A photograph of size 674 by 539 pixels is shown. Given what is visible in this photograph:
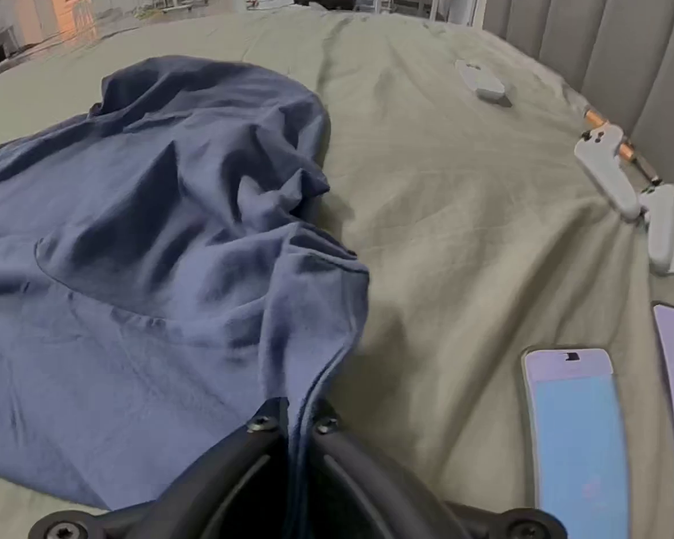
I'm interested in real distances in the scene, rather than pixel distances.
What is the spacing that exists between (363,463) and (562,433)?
120 millimetres

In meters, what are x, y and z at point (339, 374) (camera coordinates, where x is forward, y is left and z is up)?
(0.140, -0.002, -0.047)

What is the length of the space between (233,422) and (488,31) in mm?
1045

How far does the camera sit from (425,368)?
144mm

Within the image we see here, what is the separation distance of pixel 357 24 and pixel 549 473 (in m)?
0.775

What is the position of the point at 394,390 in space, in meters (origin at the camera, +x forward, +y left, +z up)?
(0.138, -0.027, -0.054)

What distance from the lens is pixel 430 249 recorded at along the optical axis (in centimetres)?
19.0

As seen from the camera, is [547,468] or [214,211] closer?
[547,468]

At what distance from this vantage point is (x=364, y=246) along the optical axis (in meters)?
0.187

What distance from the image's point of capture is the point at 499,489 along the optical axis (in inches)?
4.40

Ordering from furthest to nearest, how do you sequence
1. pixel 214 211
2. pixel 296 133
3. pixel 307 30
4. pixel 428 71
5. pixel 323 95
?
pixel 307 30 > pixel 428 71 > pixel 323 95 > pixel 296 133 > pixel 214 211

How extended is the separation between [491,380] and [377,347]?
5.9 centimetres

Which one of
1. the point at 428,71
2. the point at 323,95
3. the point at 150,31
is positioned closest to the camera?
the point at 323,95

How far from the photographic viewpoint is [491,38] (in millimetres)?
640

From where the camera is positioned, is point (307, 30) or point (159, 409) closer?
point (159, 409)

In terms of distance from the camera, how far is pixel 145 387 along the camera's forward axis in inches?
4.71

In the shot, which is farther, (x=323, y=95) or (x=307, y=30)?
(x=307, y=30)

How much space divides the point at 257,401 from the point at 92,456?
8.0 centimetres

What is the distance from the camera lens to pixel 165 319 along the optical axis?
14.0 centimetres

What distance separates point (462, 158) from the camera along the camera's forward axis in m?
0.255

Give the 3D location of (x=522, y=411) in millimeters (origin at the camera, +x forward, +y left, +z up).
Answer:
(134, -92, -68)

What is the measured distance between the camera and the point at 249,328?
0.433ft

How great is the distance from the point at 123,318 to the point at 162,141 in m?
0.156
